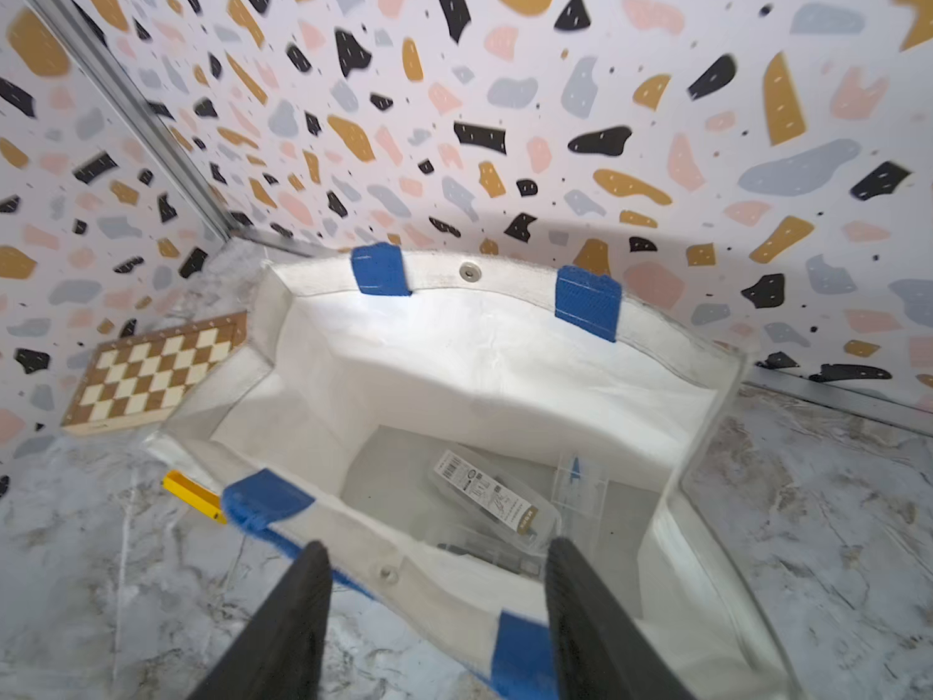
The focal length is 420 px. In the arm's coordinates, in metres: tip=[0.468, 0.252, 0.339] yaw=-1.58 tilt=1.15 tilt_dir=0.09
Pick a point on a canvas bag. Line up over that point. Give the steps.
Canvas bag: at (500, 356)
Where the gripper would land: (494, 620)
Gap right in the image: about 0.008 m
Gap up in the image: about 0.168 m
Image right, in the arm's axes = (cos(yaw), sin(yaw)) = (cos(-1.58), sin(-1.58)) = (-0.009, -1.000)
Image up, in the arm's axes = (-sin(yaw), cos(yaw)) = (1.000, -0.009)
Move = gap right * image right + gap up * image up = 0.008 * (-0.009, -1.000) + 0.168 * (1.000, -0.009) = (0.168, -0.010) m
New position = tip + move = (0.468, 0.252) + (0.168, -0.010) = (0.636, 0.242) m
Distance to move = sqrt(0.168^2 + (-0.010)^2) = 0.168 m
Lined up before the move (within 0.02 m)? 0.168 >= 0.02, so no
